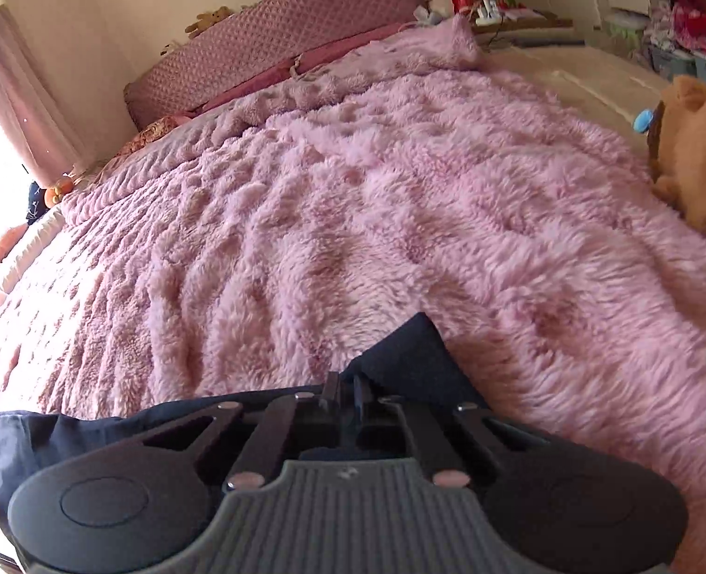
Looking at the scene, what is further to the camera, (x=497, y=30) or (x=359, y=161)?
(x=497, y=30)

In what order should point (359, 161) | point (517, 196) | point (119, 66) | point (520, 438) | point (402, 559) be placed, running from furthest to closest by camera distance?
point (119, 66)
point (359, 161)
point (517, 196)
point (520, 438)
point (402, 559)

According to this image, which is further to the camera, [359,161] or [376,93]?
[376,93]

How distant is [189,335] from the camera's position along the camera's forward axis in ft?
0.842

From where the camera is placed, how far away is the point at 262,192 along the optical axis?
1.311 feet

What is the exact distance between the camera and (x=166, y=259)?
0.375 m

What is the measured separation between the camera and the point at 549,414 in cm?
9.4

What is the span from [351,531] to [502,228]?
0.160 meters

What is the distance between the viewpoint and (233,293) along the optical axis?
268 mm

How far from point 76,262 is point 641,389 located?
93.0cm

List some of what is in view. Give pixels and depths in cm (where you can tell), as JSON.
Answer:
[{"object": "pink fluffy blanket", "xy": [354, 217], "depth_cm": 27.6}, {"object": "brown plush toy", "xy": [694, 157]}]

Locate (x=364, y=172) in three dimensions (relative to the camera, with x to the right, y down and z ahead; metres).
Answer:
(0.011, -0.106, 0.311)

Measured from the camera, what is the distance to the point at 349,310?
0.193 meters

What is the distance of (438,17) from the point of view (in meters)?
1.274

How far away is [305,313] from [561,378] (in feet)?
0.472

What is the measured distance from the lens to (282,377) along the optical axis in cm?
19.6

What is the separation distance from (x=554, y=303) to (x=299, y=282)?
154 millimetres

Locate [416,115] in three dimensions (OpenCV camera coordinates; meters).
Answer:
(0.076, -0.205, 0.377)
